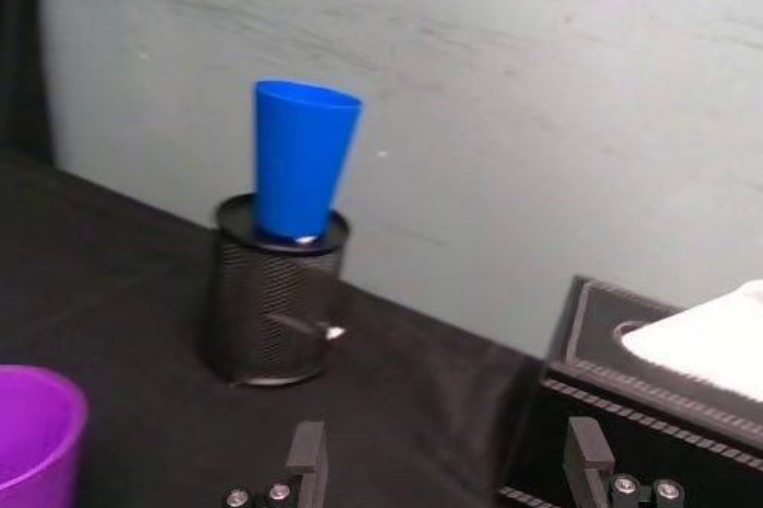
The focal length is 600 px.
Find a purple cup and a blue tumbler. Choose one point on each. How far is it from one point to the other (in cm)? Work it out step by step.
Purple cup: pixel (3, 425), depth ≈ 22.4 cm
Blue tumbler: pixel (305, 119), depth ≈ 31.5 cm
Gap across the image ≈ 16.9 cm
Depth gap = 31.5 − 22.4 = 9.1 cm
Total distance = √(gap across the image² + depth gap²) = √(16.9² + 9.1²) = 19.2 cm
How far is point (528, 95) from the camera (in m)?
0.670
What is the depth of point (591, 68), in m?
0.635
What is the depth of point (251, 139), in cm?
83.9
